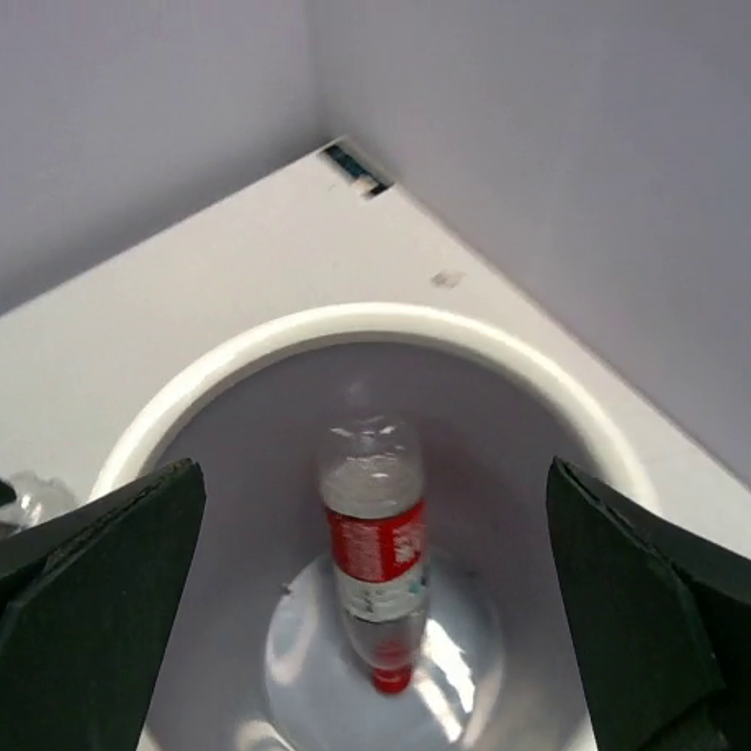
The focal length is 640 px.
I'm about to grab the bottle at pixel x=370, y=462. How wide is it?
56 millimetres.
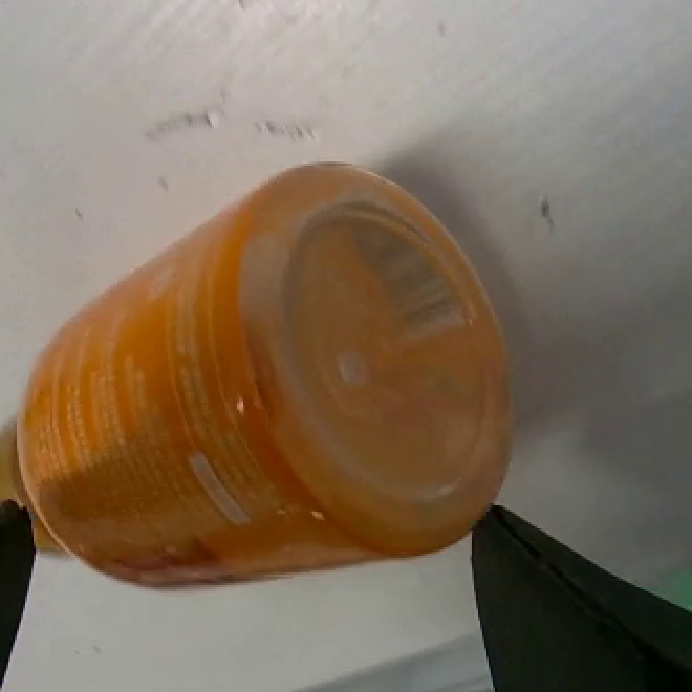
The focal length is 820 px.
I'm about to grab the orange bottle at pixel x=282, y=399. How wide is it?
57 millimetres.
